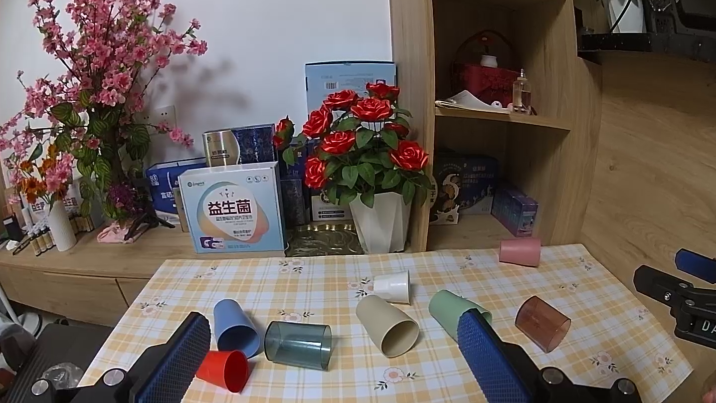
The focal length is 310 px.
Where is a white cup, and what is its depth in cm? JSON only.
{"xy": [390, 288], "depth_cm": 55.2}
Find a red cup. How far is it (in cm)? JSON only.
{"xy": [227, 368], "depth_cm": 38.7}
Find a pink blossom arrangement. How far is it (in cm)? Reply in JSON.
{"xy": [122, 42], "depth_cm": 67.6}
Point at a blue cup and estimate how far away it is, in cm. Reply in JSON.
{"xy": [235, 337], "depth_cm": 47.3}
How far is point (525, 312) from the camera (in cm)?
44.5
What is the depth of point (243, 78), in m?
0.910
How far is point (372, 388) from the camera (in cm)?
39.8
